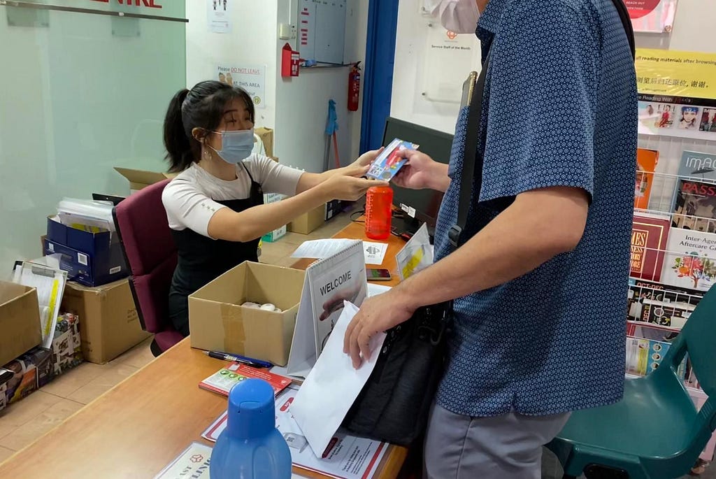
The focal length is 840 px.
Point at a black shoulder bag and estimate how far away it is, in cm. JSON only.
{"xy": [414, 345], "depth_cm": 157.3}
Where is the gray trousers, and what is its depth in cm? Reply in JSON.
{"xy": [487, 445], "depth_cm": 153.3}
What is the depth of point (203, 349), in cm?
192.6
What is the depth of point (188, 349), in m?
1.93
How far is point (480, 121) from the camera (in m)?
1.46
